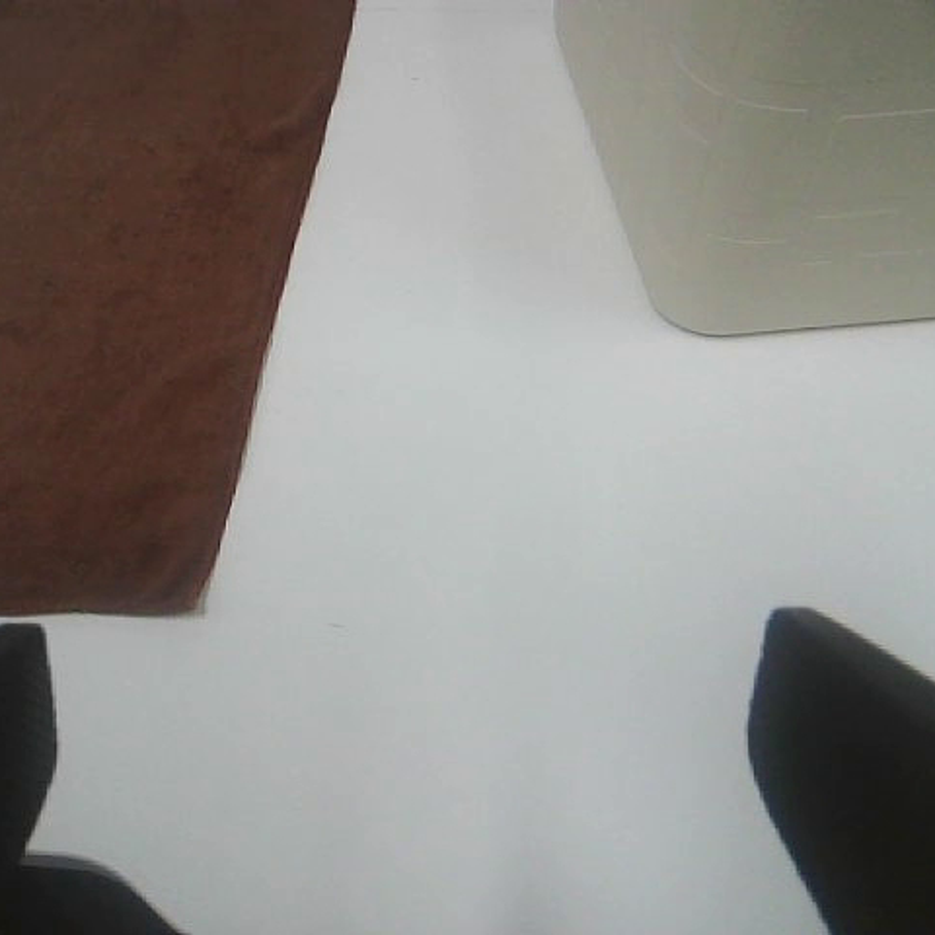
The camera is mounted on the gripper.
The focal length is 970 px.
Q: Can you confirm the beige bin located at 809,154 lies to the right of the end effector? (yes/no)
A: yes
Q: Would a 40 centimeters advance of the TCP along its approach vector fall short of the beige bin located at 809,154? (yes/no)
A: no
